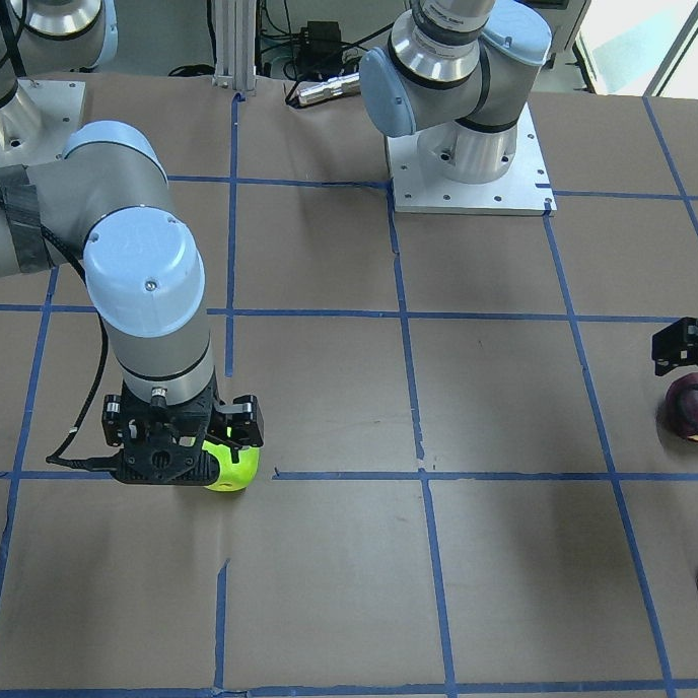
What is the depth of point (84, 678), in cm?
73.4
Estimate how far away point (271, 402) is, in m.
0.905
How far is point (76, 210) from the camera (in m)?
0.515
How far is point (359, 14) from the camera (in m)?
2.375
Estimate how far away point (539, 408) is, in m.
0.917
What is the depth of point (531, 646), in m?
0.772
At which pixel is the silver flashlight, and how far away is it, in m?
(344, 84), 1.153 m
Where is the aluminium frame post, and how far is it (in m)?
(235, 21), 1.090 m
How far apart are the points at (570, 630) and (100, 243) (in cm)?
65.7
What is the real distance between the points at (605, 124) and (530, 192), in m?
0.237
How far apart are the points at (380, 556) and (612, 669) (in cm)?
27.1
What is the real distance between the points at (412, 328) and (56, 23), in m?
0.610
